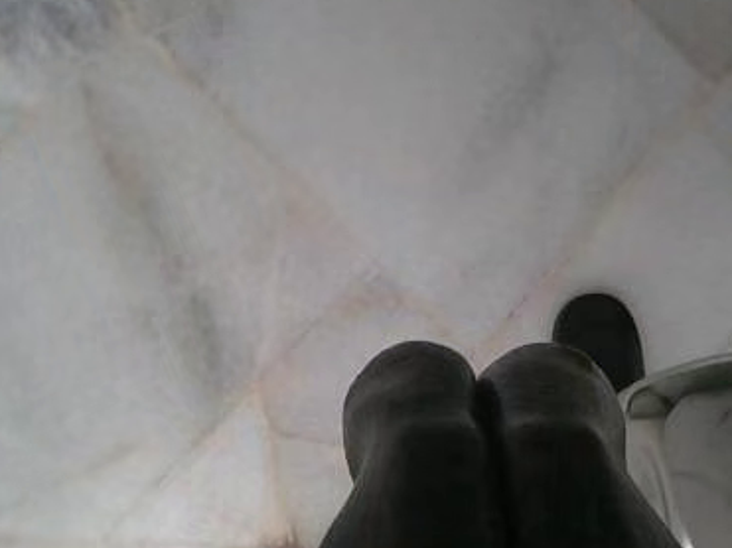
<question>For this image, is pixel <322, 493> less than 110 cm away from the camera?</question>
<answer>Yes</answer>
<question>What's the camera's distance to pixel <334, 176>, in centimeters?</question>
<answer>About 64.3 cm</answer>
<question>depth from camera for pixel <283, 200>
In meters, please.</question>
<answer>About 0.649 m</answer>
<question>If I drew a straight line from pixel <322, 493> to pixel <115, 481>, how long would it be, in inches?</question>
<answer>About 6.9 in</answer>
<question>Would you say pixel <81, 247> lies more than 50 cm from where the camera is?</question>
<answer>Yes</answer>
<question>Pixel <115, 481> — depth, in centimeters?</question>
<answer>About 66.4 cm</answer>
